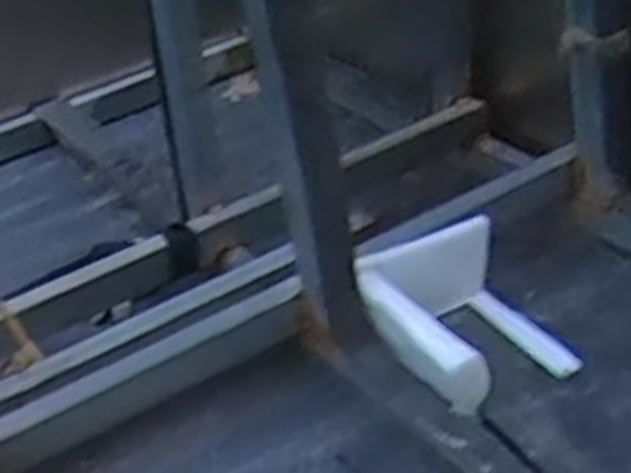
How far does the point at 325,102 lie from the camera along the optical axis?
5.927 feet

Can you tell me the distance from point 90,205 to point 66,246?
3.05 inches

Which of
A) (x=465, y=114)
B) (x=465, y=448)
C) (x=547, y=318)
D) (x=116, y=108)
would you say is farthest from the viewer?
(x=116, y=108)

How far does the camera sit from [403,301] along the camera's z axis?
3.778 ft

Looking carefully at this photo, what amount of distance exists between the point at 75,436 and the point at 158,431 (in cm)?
10.5

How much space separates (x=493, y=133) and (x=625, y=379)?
0.430 m

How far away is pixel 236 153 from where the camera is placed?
1.288m

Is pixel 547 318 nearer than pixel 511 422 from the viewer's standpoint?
No

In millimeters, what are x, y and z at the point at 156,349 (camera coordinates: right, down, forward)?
(-177, 126, 1154)

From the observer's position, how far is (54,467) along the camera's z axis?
108.5cm

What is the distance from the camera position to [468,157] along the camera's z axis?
1509 mm

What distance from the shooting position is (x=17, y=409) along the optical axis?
1064mm

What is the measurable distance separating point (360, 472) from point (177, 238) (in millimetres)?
401

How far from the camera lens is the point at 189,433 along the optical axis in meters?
1.161

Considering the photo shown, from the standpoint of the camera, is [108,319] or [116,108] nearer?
[108,319]

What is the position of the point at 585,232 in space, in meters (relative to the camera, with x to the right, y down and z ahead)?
(0.346, -0.006, 1.375)

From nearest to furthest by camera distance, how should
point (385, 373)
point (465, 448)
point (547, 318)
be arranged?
1. point (465, 448)
2. point (385, 373)
3. point (547, 318)

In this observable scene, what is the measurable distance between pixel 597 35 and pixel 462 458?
1.685ft

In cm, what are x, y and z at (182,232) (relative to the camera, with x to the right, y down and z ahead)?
(-17.2, -0.5, 132.9)

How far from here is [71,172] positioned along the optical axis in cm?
167.3

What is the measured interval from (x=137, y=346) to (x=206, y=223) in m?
0.266

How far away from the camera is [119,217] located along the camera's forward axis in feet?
5.146
